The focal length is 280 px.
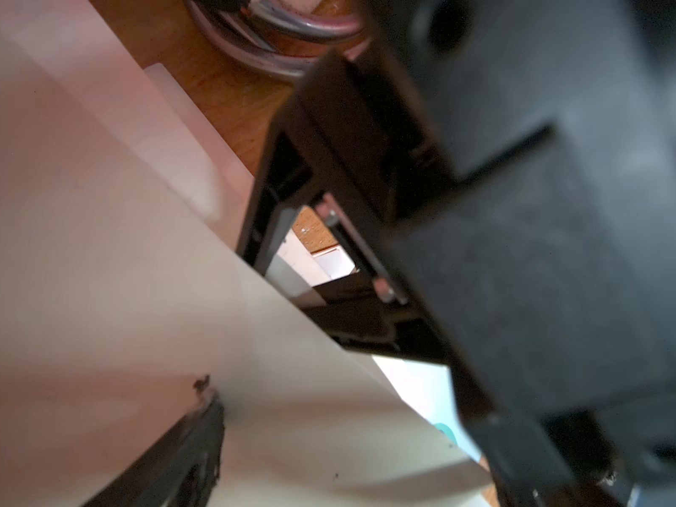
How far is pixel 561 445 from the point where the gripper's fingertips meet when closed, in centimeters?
6.1

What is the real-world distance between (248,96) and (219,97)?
19 mm

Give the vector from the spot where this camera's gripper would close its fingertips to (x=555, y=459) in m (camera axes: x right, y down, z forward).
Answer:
(0.037, -0.014, -0.046)

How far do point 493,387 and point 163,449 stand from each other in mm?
77

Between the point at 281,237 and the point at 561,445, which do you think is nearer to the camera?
the point at 561,445

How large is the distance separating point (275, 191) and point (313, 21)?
7.02 inches

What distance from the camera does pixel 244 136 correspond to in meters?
0.190

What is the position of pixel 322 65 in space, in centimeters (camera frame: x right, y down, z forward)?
(-0.3, -3.2, 5.1)

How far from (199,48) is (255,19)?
0.138 ft

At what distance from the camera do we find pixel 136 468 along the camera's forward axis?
2.60 inches

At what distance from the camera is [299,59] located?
18.5 centimetres

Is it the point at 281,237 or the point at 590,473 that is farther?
the point at 281,237

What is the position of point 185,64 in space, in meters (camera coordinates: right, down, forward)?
(-0.099, -0.115, 0.183)

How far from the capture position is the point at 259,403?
0.327 ft

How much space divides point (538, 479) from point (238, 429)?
90 millimetres

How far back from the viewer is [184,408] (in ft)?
0.337

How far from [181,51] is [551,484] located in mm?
252

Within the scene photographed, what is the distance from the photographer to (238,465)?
0.106 m

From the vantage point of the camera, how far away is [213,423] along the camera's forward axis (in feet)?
0.293

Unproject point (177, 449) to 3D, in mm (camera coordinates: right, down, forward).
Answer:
(-40, 45, 72)

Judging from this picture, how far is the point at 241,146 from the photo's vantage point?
188mm

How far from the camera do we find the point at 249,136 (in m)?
0.191
